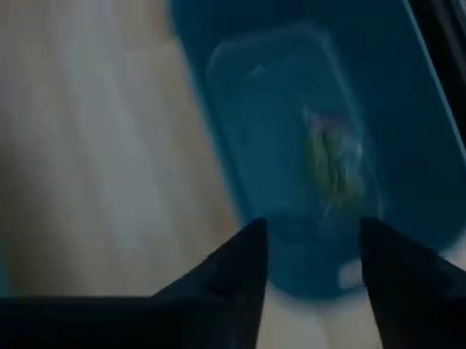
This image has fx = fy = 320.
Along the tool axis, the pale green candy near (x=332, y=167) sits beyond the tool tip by eight centimetres.
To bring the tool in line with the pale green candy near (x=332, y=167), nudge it right.
